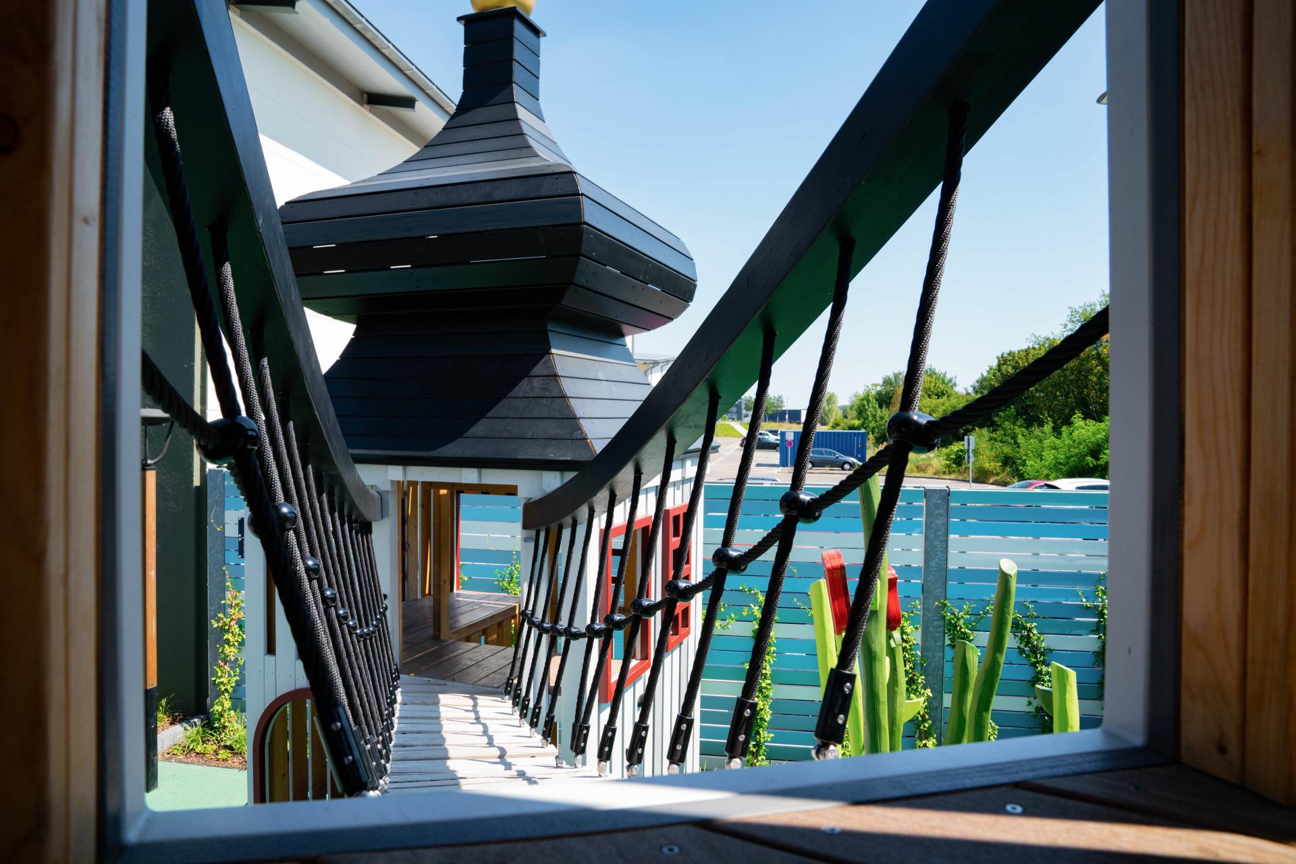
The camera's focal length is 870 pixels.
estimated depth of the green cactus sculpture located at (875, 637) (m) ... 4.72
